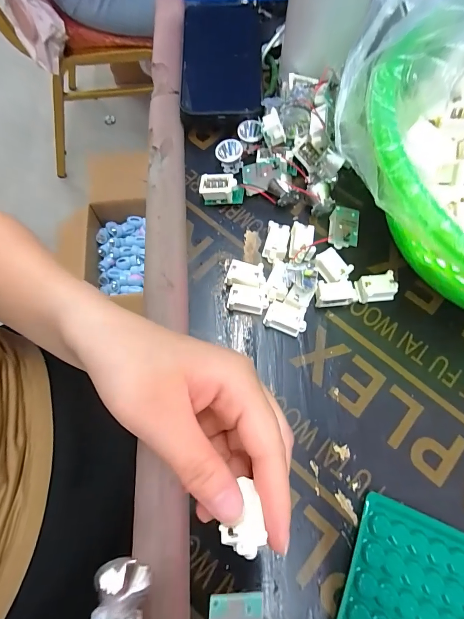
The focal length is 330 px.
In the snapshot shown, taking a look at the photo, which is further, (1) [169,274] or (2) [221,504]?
(1) [169,274]

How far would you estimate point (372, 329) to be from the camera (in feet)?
0.80

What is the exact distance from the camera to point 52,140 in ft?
5.55

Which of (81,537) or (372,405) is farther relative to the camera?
(81,537)

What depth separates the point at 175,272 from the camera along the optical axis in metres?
0.25

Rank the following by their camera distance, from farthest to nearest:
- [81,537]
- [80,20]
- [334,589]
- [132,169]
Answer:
[132,169]
[80,20]
[81,537]
[334,589]

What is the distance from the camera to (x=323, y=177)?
261 millimetres

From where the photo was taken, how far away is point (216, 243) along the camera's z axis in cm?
26.8

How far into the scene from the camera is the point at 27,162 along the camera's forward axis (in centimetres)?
178.0

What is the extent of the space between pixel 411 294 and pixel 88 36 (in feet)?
3.12

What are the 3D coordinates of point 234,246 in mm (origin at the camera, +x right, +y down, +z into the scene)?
(2, -51, 268)

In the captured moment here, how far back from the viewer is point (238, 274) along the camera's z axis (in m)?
0.24

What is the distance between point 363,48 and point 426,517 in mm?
283

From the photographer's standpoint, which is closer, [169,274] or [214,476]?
[214,476]

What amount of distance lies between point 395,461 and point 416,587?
0.07 m

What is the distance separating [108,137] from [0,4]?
0.58 metres

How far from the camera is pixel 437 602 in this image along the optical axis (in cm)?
18.6

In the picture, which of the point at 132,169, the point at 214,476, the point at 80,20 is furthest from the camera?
the point at 132,169

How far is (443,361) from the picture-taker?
0.773 ft

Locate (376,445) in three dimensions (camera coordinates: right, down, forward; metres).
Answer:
(0.095, 0.089, 0.217)

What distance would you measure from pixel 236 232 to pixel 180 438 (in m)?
0.18

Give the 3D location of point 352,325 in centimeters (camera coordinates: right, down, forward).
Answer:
(8.9, 1.2, 24.6)

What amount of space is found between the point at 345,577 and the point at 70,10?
43.34 inches
